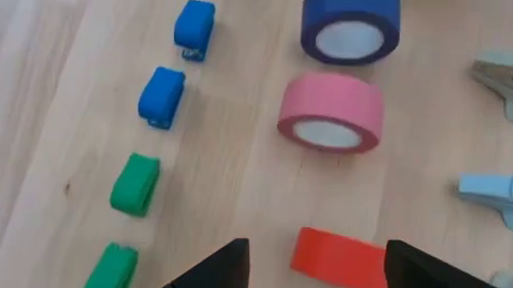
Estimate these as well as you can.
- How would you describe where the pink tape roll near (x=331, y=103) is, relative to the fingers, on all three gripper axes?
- 1.2 centimetres right; 3.5 centimetres up; 9.4 centimetres forward.
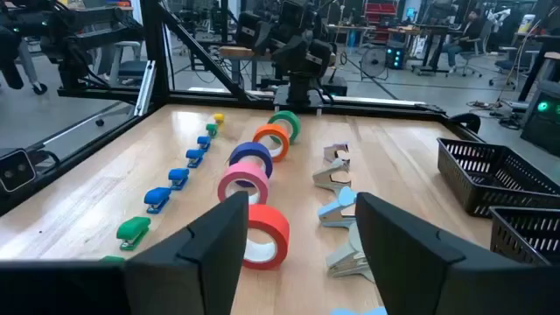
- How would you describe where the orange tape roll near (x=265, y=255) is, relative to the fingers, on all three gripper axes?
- 2.4 centimetres left; 13.3 centimetres down; 13.3 centimetres forward.
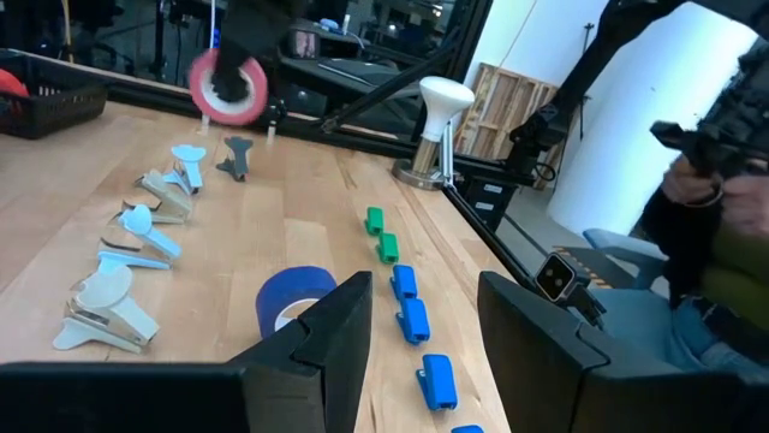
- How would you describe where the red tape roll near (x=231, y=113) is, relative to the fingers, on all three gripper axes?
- 14.7 centimetres left; 2.8 centimetres up; 25.0 centimetres forward.
